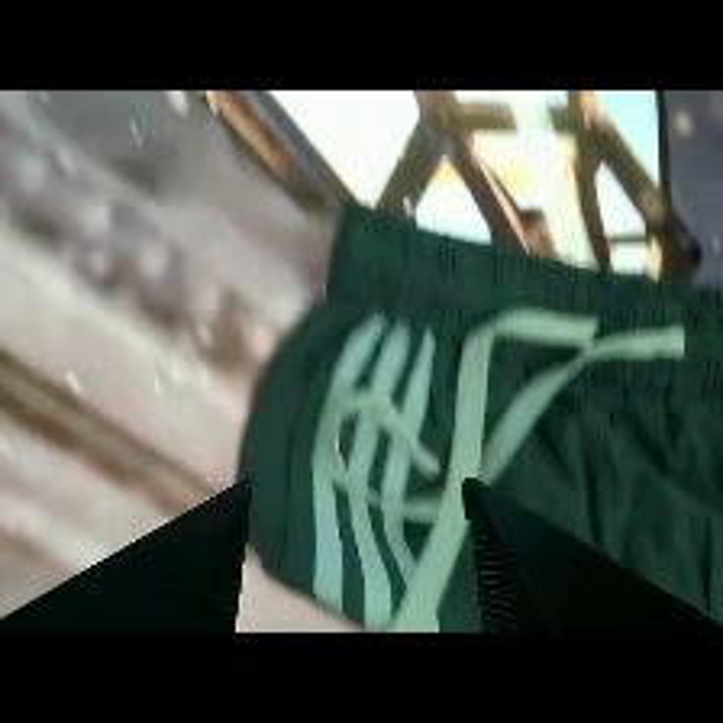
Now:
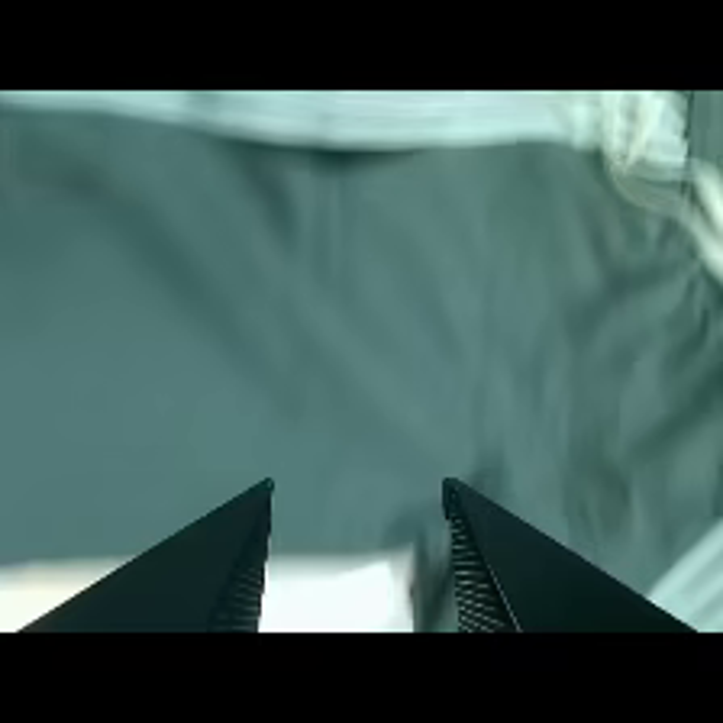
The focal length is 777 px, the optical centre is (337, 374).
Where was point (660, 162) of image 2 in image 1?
out of view
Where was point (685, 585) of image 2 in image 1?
out of view
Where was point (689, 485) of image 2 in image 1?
out of view
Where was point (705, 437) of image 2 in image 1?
out of view
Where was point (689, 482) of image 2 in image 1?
out of view
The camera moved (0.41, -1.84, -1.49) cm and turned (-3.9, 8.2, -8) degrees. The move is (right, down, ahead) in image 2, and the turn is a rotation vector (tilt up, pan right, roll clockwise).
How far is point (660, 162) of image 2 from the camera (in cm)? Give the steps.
Match in image 1: out of view, so can't triangulate
Depth by eye: about 49.6 cm
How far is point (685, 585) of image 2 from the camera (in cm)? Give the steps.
Match in image 1: out of view, so can't triangulate
Depth by eye: about 50.6 cm
